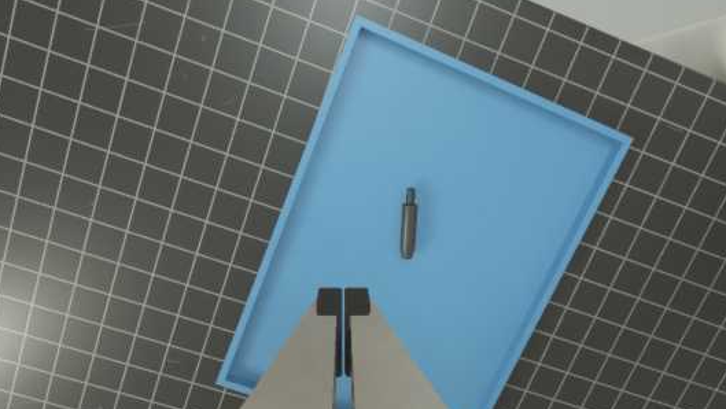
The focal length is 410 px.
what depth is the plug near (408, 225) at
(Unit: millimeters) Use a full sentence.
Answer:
From where the picture was taken, the plug near (408, 225) is about 268 millimeters away.
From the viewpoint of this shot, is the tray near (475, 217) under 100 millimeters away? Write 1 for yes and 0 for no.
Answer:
0
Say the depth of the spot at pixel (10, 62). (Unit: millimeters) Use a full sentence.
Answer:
Along the camera's viewing axis, the spot at pixel (10, 62) is 242 millimeters out.
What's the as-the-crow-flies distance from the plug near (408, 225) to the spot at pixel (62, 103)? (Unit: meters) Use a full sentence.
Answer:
The distance separating the plug near (408, 225) and the spot at pixel (62, 103) is roughly 0.232 meters.
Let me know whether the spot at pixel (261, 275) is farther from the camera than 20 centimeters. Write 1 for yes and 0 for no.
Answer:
1
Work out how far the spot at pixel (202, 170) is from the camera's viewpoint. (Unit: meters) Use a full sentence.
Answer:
The distance from the camera to the spot at pixel (202, 170) is 0.263 meters.
